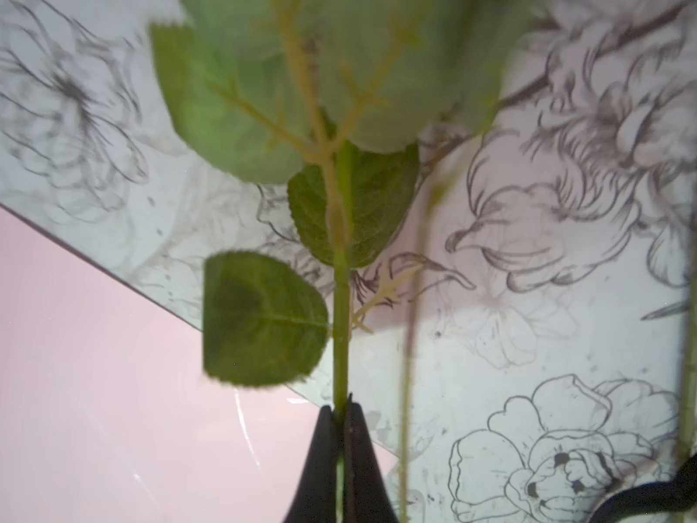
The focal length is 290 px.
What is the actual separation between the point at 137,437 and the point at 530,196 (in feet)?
0.609

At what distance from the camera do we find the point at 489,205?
0.106 m

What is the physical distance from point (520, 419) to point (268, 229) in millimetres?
128

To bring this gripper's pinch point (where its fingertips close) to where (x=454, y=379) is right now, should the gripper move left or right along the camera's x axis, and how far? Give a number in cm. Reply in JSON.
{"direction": "right", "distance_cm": 4.8}

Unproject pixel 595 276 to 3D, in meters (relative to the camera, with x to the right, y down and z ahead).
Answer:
(0.092, 0.005, 0.114)

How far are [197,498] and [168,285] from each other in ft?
0.324

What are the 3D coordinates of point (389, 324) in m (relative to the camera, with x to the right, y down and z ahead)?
(0.016, 0.023, 0.117)

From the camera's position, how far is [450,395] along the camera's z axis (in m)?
0.125

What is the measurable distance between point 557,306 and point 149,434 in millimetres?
178

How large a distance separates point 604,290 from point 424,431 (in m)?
0.088

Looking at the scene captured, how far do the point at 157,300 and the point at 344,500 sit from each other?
0.094 metres

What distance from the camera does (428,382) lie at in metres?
0.124

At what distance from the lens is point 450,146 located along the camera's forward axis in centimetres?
10.1

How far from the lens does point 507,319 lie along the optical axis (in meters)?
0.117

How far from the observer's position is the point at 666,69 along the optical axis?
0.097m

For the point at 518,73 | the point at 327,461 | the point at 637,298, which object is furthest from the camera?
the point at 637,298

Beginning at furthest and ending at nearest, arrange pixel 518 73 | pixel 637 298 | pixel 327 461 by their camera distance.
1. pixel 637 298
2. pixel 518 73
3. pixel 327 461

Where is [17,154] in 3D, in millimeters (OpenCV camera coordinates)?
(-118, -35, 99)

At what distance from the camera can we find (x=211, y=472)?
5.27 inches

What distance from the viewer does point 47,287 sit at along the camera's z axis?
111mm

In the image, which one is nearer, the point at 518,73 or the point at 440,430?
the point at 518,73

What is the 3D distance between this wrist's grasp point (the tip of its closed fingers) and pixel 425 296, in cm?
5.3

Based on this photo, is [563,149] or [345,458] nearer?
[345,458]

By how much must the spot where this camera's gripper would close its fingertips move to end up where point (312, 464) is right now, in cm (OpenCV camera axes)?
(-0.4, -0.4, -2.5)

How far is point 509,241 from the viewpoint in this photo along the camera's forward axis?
11.0 cm

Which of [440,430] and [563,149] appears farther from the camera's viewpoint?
[440,430]

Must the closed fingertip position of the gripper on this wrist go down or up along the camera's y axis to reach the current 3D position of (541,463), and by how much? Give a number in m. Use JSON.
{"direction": "down", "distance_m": 0.035}
